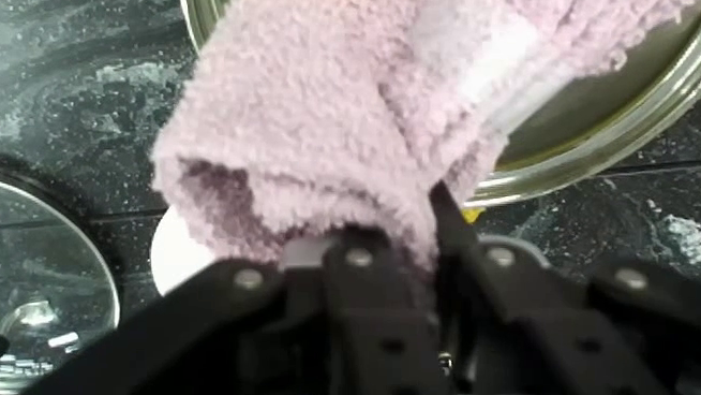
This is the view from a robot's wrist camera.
(1) For the pink cloth near (404, 17) and the surface at (389, 350), how much farther from the camera is the first? [millimetres] A rough figure will do. Answer in a sentence.
Solution: It's 51 millimetres deeper.
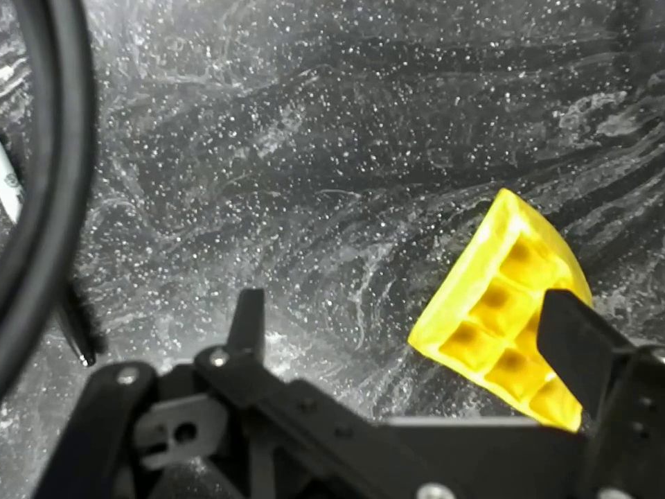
(2) For the bench near (287, 139) and the surface at (481, 478), how much farther from the camera is the first? [millimetres] A rough figure will do. Answer in a sentence.
Solution: It's 162 millimetres deeper.
